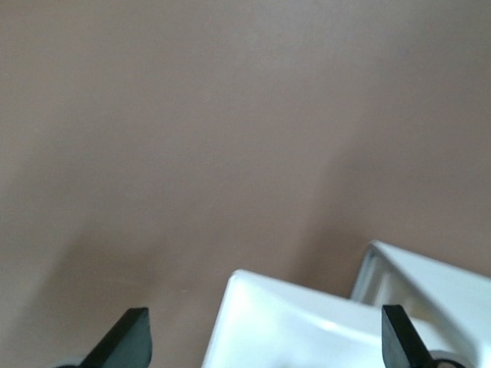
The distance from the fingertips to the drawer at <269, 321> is 14.9 cm.
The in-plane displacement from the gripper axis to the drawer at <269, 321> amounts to 0.5 cm left and 7.2 cm down.
